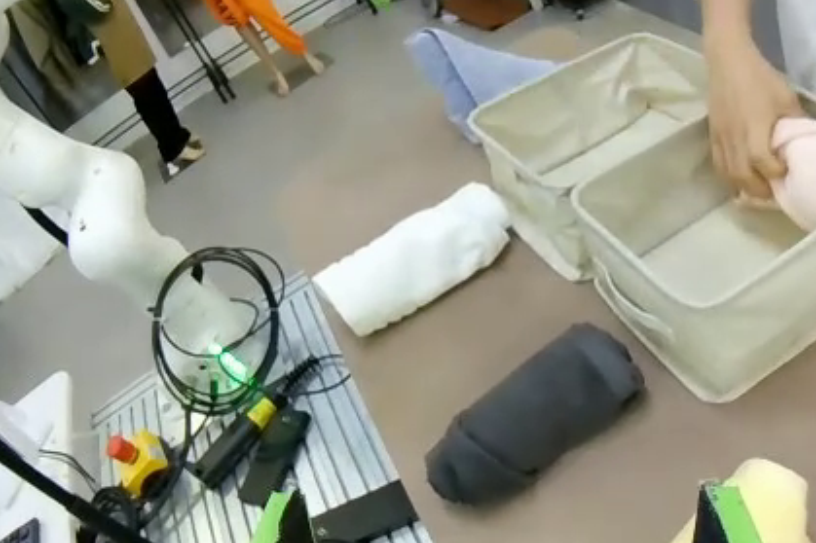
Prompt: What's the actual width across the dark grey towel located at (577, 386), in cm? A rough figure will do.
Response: About 8 centimetres.

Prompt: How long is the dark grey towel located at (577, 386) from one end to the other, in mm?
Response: My estimate is 213 millimetres.

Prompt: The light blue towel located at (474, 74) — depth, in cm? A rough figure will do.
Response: Close to 98 centimetres.

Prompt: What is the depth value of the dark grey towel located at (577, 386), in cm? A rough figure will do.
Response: Maybe 62 centimetres.

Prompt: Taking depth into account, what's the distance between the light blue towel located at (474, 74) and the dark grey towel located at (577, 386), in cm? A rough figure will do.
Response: Looks like 54 centimetres.

